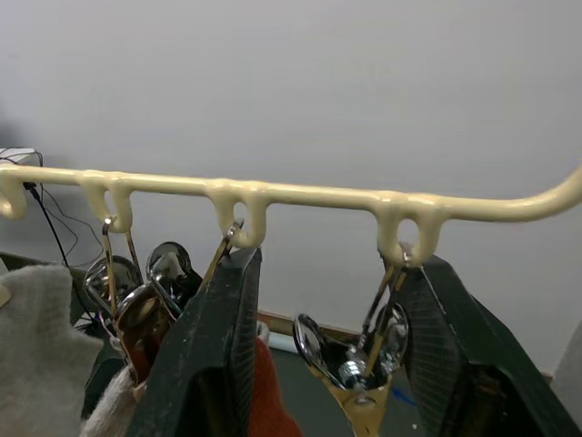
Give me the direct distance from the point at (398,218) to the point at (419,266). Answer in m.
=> Somewhere around 0.012 meters.
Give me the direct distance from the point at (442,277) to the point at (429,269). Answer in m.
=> Somewhere around 0.003 meters.
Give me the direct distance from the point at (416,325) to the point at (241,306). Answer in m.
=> Somewhere around 0.038 meters.
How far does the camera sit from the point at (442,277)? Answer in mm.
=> The depth is 78 millimeters.
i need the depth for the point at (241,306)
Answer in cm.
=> The camera is 7.2 centimeters from the point at (241,306).
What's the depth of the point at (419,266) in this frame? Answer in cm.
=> It's roughly 8.3 centimeters from the lens.
